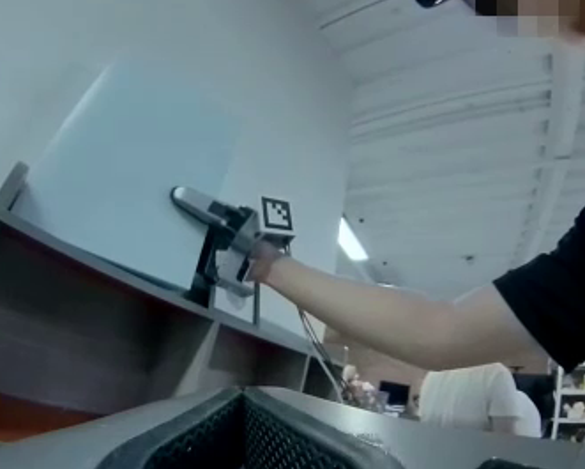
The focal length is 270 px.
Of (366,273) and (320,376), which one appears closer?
(320,376)

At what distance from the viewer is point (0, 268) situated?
0.688 feet

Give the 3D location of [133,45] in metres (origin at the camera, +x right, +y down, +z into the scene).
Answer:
(-0.291, -0.386, 0.410)

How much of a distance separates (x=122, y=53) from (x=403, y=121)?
1868 mm

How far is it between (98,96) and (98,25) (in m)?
0.23

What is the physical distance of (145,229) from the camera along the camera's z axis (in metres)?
0.31

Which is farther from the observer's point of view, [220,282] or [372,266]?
[372,266]

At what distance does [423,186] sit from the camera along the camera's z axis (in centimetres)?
236.9

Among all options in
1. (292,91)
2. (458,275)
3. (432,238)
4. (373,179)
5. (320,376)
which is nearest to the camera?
(320,376)

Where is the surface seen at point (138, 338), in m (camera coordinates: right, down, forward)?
(-0.248, 0.173, 0.369)

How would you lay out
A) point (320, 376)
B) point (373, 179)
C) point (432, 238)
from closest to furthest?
point (320, 376) → point (373, 179) → point (432, 238)

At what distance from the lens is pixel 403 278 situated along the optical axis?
419.4 cm

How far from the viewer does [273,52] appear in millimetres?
858

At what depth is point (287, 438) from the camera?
2.94 inches

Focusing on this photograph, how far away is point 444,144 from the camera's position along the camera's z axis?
1.93 meters

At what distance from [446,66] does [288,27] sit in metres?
1.02

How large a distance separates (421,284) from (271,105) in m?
4.20

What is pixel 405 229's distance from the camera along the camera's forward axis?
3.01 meters

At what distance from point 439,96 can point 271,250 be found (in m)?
1.80

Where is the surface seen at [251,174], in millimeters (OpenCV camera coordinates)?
(-102, -158, 684)

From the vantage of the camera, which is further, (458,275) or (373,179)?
(458,275)

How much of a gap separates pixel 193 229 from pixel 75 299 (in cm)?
20.5

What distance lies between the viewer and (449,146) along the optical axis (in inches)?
75.84
